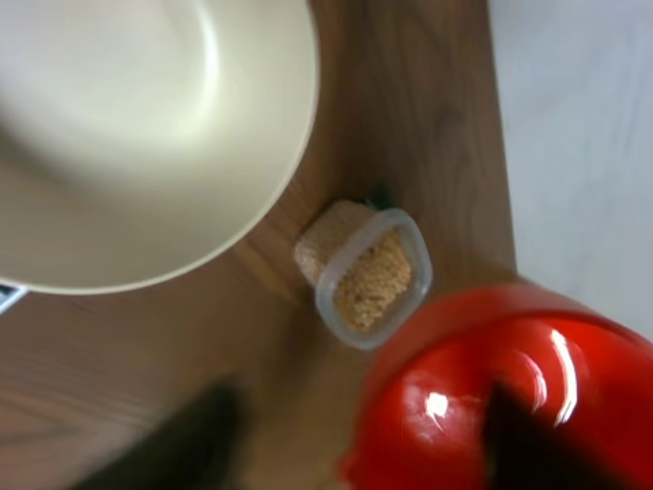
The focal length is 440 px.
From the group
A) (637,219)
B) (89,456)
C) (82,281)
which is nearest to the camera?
(82,281)

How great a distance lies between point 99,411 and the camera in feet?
1.24

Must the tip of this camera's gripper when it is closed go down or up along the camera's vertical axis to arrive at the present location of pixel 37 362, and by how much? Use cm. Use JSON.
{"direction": "down", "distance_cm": 4.7}

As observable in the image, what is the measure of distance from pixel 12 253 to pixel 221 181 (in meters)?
0.10

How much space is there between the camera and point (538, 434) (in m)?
0.07

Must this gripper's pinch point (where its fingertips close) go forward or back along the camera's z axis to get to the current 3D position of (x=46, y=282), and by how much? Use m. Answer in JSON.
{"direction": "forward", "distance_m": 0.087}

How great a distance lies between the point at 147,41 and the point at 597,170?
50.8 cm

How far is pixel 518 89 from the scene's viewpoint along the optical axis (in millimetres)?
500

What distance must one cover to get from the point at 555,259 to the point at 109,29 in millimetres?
765

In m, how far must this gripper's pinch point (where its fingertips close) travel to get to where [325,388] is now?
0.54

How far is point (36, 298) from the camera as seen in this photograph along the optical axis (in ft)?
0.97

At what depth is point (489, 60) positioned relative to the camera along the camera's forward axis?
0.47 metres

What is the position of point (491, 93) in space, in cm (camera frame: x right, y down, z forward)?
(19.5, -17.9, 50.5)

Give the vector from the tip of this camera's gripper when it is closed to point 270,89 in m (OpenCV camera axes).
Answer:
(-0.035, -0.112, 0.131)

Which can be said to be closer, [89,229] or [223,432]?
[223,432]

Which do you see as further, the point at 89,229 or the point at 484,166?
the point at 484,166

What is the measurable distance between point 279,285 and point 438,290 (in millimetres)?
340

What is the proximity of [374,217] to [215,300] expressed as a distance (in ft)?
0.51

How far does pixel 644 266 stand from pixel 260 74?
24.46 inches

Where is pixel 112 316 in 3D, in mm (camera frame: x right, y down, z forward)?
(-157, 53, 338)

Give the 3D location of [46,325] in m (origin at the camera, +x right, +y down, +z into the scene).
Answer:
(-0.186, 0.054, 0.309)

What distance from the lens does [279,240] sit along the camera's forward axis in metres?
0.41

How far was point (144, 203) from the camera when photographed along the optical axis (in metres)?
0.24

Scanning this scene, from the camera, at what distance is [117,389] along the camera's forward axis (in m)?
0.38

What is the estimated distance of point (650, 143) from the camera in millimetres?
418

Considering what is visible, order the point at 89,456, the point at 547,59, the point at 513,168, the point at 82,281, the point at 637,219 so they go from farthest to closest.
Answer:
the point at 513,168 → the point at 637,219 → the point at 547,59 → the point at 89,456 → the point at 82,281

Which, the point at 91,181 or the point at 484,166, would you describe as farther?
the point at 484,166
